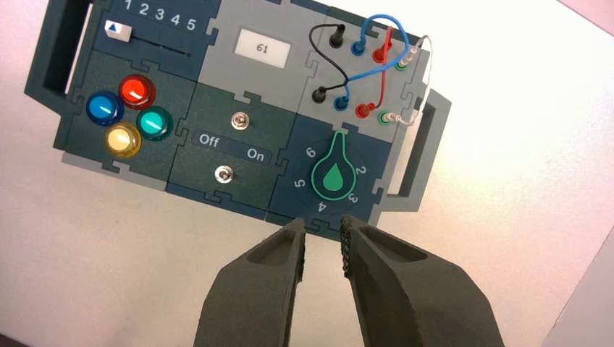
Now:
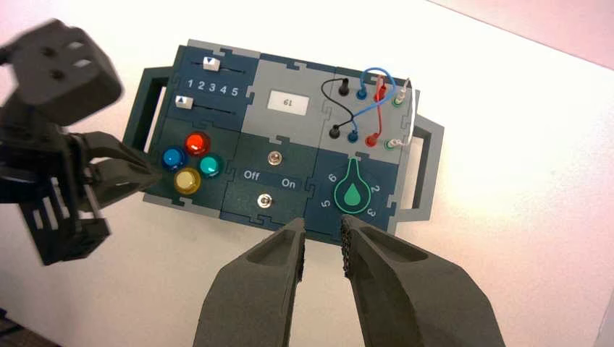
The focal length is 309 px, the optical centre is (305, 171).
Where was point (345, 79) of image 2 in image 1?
[340, 26]
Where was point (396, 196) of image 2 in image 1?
[383, 181]
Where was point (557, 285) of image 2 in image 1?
[527, 277]
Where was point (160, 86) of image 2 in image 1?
[86, 3]
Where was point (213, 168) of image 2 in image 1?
[158, 127]
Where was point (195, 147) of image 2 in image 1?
[133, 97]
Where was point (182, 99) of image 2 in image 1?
[114, 26]
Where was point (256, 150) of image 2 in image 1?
[217, 108]
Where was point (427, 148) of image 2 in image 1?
[428, 126]
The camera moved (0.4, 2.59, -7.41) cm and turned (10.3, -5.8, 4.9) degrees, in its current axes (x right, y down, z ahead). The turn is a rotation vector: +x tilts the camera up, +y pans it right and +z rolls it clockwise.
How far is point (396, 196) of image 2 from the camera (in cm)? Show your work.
In image 1: (383, 181)
Lens distortion: small
Without the rotation = (383, 181) rotated by (-10.3, 5.8, -4.9) degrees = (422, 230)
Shift in y = 230 - 196 = 34 px
Pixels from centre = 230 - 171 = 59 px
Depth = (focal length × move down - pixels from centre × move ahead) / shift = (309 × 2.59 - 59 × (-7.41)) / 34 = (800.31 - (-437.19)) / 34 = 1237.5 / 34 = 36.4 cm
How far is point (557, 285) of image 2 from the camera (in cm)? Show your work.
In image 1: (527, 277)
Lens distortion: small
Without the rotation = (527, 277) rotated by (-10.3, 5.8, -4.9) degrees = (613, 332)
Shift in x = 613 - 557 = 56 px
Pixels from centre = 613 - 305 = 308 px
Depth = (focal length × move right - pixels from centre × move ahead) / shift = (309 × 0.4 - 308 × (-7.41)) / 56 = (123.6 - (-2282.28)) / 56 = 2405.88 / 56 = 43.0 cm
